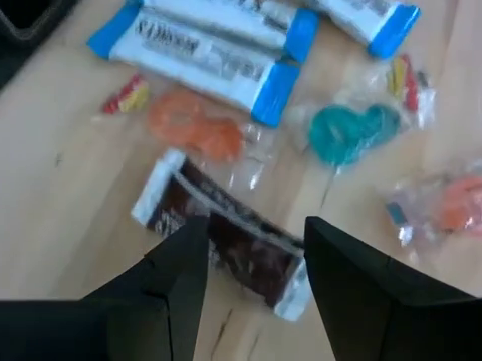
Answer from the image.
So that the arms' paths don't cross, which object should the right-hand arm in the image handle, the dark brown bar near (x=226, y=241) or the teal sweet near (x=350, y=128)?
=> The teal sweet
After a quarter turn to the left, which edge would the teal sweet near (x=350, y=128) be closer to, the top or bottom?
=> Top
After rotating the image 180 degrees, would the teal sweet near (x=350, y=128) be shown higher than the dark brown bar near (x=226, y=241)?
=> No
